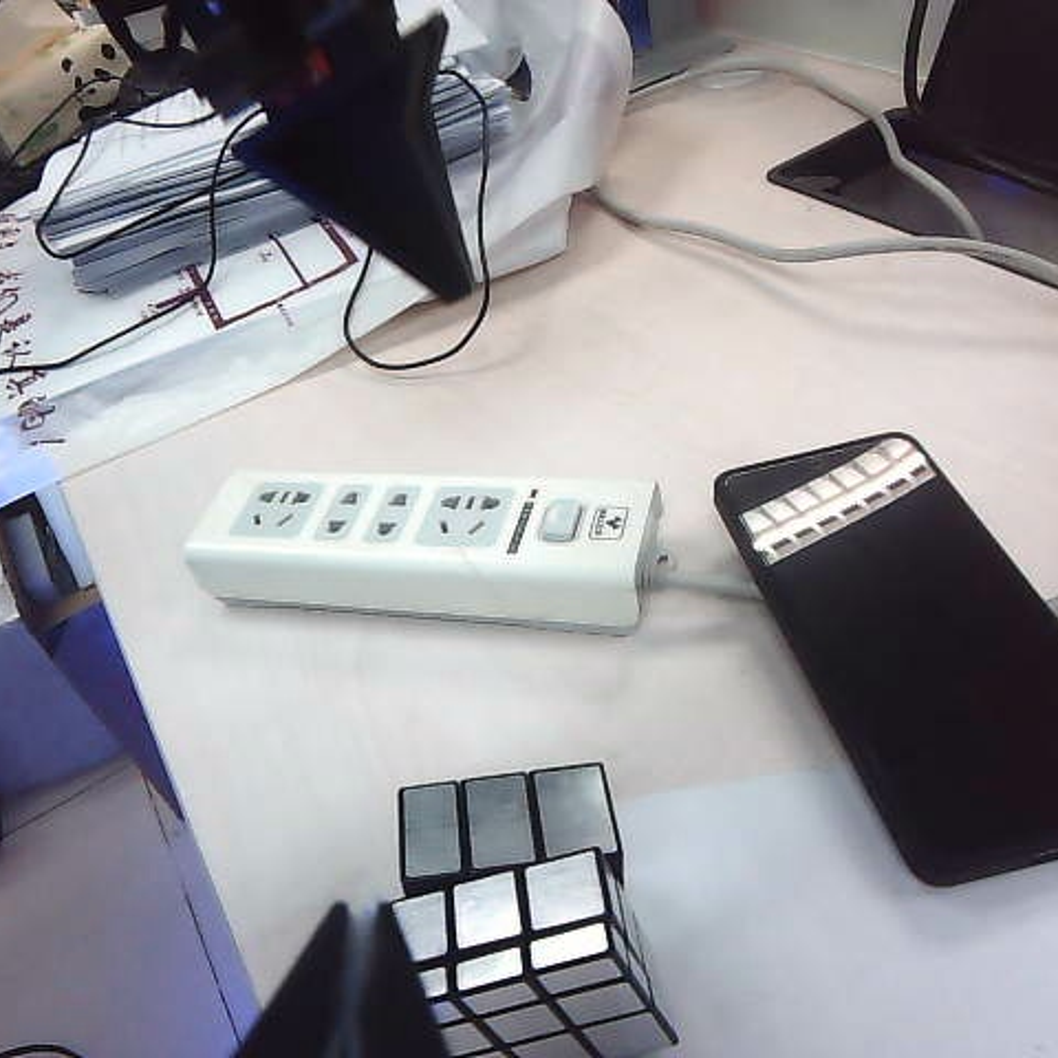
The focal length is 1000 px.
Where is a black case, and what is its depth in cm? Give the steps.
Pixel: (997, 750)
Edge pixels: (827, 711), (1039, 597)
Size in the image = sqrt((1039 - 827)**2 + (711 - 597)**2) = 241 px
Real size ~ 7.9 cm
Distance = focal length * real size / size in the image = 1000 * 7.9 / 241 = 32.8 cm
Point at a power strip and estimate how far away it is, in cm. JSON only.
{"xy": [552, 552], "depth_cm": 37.6}
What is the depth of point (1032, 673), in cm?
31.2
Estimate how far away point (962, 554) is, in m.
0.347
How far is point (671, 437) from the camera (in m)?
0.462
